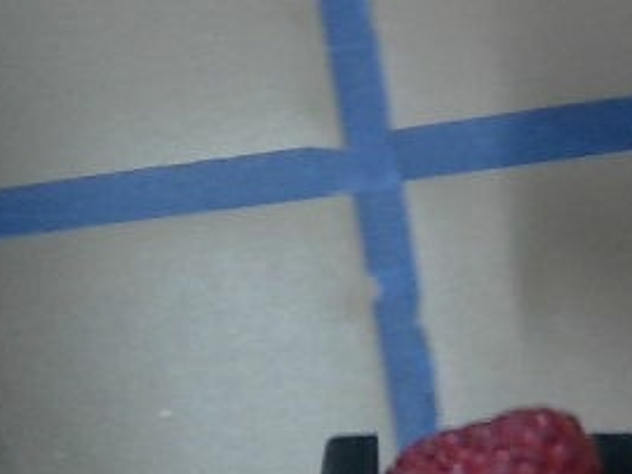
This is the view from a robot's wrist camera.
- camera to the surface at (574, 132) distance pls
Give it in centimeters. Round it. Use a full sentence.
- The estimated depth of the surface at (574, 132) from the camera is 19cm.
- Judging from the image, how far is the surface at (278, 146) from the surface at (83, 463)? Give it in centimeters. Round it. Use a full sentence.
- Going straight from the surface at (278, 146) to the surface at (83, 463) covers 8cm.
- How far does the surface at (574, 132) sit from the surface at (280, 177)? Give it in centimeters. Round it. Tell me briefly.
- Straight-line distance, the surface at (280, 177) to the surface at (574, 132): 6cm.
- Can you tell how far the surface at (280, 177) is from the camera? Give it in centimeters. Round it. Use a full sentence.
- The estimated depth of the surface at (280, 177) from the camera is 21cm.
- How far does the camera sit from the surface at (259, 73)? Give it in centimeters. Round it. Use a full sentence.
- The range from the camera to the surface at (259, 73) is 21cm.
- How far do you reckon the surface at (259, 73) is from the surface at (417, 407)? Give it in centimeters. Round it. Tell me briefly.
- Straight-line distance, the surface at (259, 73) to the surface at (417, 407): 7cm.
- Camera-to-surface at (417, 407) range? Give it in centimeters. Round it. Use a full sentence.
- The distance between the lens and the surface at (417, 407) is 21cm.
